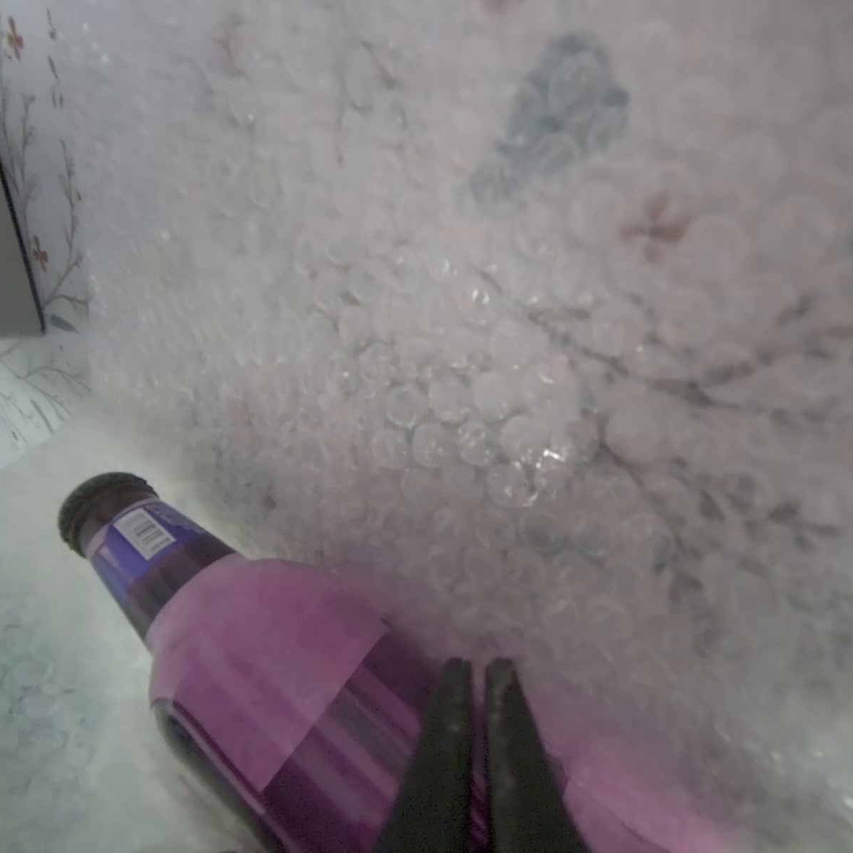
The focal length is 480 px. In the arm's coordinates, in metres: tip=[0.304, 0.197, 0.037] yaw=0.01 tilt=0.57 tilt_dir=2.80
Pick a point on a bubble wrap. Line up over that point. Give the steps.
Bubble wrap: pixel (647, 324)
Where the gripper would land: (535, 617)
Error right in the image ≈ 0.021 m
Error up in the image ≈ 0.067 m
Image right, in the arm's axes = (cos(yaw), sin(yaw)) = (cos(0.01), sin(0.01)) = (1.000, 0.010)
Image up, in the arm's axes = (-sin(yaw), cos(yaw)) = (-0.010, 1.000)
Move = error right · image right + error up · image up = 0.021 · (1.000, 0.010) + 0.067 · (-0.010, 1.000) = (0.020, 0.067) m
Goal = tip + move = (0.304, 0.197) + (0.020, 0.067) = (0.324, 0.264) m
Length of the move = √(0.020² + 0.067²) = 0.070 m
Lined up before the move (within 0.02 m)? 0.070 ≥ 0.02, so no
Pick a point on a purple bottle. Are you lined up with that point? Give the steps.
Purple bottle: pixel (292, 688)
Where the gripper would land: (535, 617)
Error right in the image ≈ -0.037 m
Error up in the image ≈ -0.006 m
Image right, in the arm's axes = (cos(yaw), sin(yaw)) = (cos(0.01), sin(0.01)) = (1.000, 0.010)
Image up, in the arm's axes = (-sin(yaw), cos(yaw)) = (-0.010, 1.000)
Move = error right · image right + error up · image up = -0.037 · (1.000, 0.010) + (-0.006) · (-0.010, 1.000) = (-0.037, -0.006) m
Goal = tip + move = (0.304, 0.197) + (-0.037, -0.006) = (0.267, 0.191) m
Length of the move = √((-0.037)² + (-0.006)²) = 0.037 m
Lined up (within 0.02 m)? 0.037 ≥ 0.02, so no
